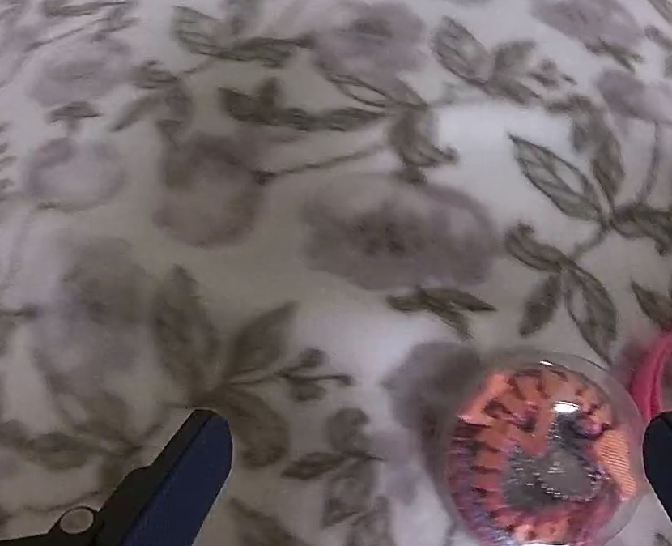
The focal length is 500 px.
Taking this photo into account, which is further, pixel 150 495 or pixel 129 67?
pixel 129 67

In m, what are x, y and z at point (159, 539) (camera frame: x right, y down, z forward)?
(-0.034, 0.047, 0.077)

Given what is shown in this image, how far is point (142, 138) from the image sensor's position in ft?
0.74

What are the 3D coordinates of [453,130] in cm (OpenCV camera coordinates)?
(5.2, -6.5, 21.7)

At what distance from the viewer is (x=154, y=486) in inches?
3.20

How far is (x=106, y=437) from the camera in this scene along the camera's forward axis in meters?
0.17

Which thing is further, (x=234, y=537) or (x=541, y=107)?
(x=541, y=107)

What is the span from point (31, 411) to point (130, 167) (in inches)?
4.65

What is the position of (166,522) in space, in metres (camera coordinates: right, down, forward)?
(-0.033, 0.045, 0.080)

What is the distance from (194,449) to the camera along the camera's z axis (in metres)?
0.10

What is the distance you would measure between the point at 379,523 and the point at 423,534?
16 millimetres

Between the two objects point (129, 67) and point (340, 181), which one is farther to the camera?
point (129, 67)

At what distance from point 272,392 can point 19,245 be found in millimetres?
145

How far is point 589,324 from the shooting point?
17.8 cm

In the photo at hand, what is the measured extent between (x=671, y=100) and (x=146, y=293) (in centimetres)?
28.6

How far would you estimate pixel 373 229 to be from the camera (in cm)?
20.0

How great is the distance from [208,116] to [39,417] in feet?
0.51

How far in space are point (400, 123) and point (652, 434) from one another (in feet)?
0.56

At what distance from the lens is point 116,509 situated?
74mm

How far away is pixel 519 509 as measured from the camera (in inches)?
5.23

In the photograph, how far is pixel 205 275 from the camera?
19.5cm

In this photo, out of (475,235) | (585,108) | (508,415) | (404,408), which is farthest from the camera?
(585,108)

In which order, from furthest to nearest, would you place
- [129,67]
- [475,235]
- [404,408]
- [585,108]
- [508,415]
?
[129,67] > [585,108] > [475,235] > [404,408] > [508,415]
